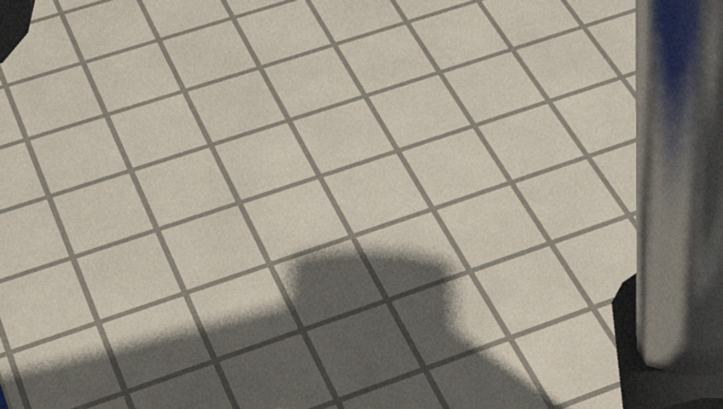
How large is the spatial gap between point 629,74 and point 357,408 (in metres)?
0.304

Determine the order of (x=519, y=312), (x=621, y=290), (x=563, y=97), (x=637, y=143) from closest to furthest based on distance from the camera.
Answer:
(x=637, y=143) → (x=621, y=290) → (x=519, y=312) → (x=563, y=97)

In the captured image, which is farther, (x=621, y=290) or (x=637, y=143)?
(x=621, y=290)

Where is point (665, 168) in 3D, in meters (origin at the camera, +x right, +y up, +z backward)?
(0.106, 0.013, -0.566)

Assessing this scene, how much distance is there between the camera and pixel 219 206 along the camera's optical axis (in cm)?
96.6

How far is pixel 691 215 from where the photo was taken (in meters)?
0.576

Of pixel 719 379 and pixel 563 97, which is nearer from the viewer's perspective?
pixel 719 379

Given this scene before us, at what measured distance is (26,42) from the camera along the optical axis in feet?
3.492

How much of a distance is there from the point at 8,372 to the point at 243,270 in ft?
0.472

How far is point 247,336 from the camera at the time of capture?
0.902 meters

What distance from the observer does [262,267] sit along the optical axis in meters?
0.935

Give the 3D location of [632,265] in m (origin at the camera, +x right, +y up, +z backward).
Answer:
(0.155, -0.035, -0.928)

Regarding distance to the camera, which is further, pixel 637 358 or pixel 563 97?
pixel 563 97

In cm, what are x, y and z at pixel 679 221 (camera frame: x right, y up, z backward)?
(11.4, -0.6, -58.2)

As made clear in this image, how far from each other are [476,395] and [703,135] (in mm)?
357

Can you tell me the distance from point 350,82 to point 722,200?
0.488 m

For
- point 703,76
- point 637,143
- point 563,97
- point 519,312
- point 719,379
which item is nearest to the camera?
point 703,76

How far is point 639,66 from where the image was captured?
54.8 centimetres

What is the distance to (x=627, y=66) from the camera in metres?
1.034

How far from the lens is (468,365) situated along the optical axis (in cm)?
88.5

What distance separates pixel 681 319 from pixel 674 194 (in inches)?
2.85

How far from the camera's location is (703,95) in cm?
53.0

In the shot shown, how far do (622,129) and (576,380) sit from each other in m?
0.192
